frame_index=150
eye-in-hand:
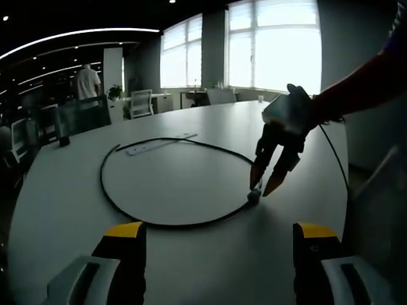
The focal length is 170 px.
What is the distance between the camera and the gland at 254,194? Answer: Roughly 11.5 in
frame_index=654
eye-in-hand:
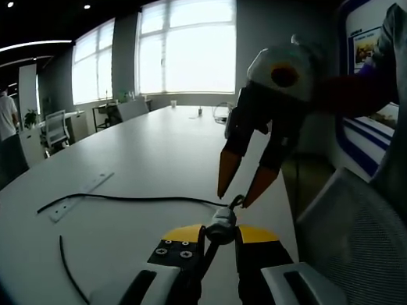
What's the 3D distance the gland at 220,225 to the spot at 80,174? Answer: Roughly 25.6 in
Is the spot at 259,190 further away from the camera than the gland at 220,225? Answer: Yep
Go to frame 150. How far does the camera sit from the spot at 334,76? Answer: Roughly 60.1 in
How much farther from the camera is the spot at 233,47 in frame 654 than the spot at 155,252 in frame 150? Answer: 72.4 in
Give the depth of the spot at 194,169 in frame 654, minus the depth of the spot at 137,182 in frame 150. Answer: 8.1 in
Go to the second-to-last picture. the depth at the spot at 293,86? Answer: Roughly 8.4 in
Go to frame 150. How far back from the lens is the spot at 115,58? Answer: Roughly 191.3 in
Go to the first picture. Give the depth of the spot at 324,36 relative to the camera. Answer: Roughly 55.0 in
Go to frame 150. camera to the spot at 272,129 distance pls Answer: Roughly 11.3 in
